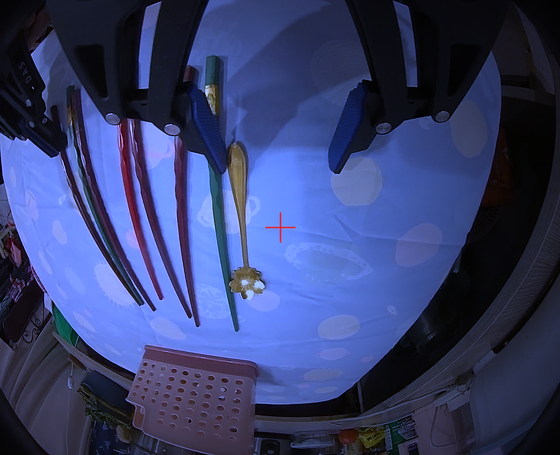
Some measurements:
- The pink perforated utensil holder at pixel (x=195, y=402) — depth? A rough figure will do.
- 0.19 m
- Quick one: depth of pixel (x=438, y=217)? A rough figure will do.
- 0.14 m
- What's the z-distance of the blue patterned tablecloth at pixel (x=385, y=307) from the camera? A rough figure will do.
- 0.19 m
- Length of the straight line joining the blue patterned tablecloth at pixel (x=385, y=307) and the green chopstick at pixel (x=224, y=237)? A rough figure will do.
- 0.17 m
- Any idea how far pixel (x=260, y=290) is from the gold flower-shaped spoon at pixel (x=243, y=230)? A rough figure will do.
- 0.06 m
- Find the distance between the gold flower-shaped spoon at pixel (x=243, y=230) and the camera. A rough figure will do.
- 0.15 m
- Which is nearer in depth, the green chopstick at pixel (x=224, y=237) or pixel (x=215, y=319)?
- the green chopstick at pixel (x=224, y=237)
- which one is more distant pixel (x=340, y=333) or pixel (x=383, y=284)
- pixel (x=340, y=333)
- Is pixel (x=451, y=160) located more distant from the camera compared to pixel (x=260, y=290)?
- no
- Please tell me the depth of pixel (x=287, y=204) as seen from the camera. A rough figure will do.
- 0.14 m
